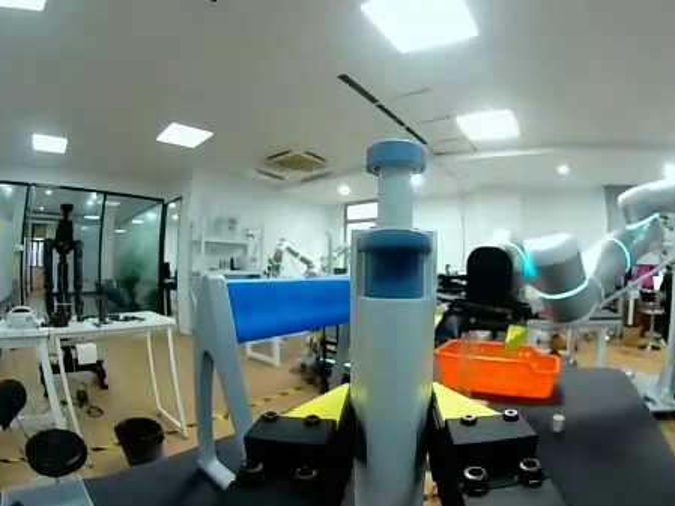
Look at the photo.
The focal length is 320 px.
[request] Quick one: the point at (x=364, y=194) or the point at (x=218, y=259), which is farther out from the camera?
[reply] The point at (x=364, y=194).
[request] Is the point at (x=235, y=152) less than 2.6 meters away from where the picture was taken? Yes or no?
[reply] No.
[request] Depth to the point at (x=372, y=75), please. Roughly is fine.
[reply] 2.4 meters.
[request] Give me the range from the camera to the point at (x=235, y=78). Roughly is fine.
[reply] 2.4 meters.
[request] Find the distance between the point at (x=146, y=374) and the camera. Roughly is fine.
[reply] 2.6 meters.
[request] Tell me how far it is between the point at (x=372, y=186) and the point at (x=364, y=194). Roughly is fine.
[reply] 0.5 meters.
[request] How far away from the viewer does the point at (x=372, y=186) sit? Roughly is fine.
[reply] 5.5 meters.
